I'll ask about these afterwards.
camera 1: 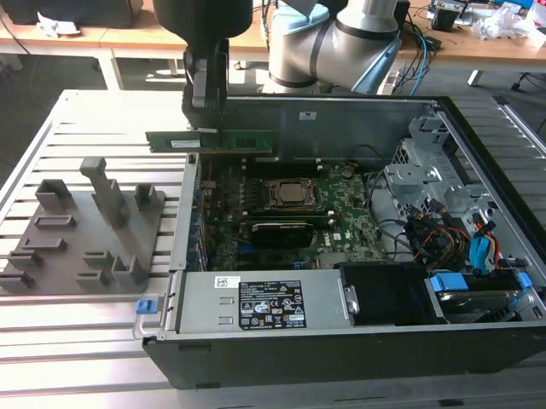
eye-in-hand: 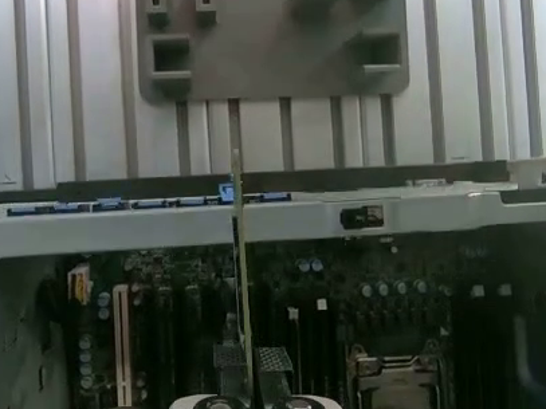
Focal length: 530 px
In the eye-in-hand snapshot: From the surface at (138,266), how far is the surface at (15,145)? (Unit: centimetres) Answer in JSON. {"result_cm": 13.1}
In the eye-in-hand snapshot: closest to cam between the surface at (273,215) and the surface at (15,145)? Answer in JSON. {"result": "surface at (273,215)"}
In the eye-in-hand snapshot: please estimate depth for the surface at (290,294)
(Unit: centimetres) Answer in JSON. {"result_cm": 39.6}
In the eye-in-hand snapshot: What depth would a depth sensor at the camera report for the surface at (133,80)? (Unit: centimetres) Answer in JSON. {"result_cm": 39.1}
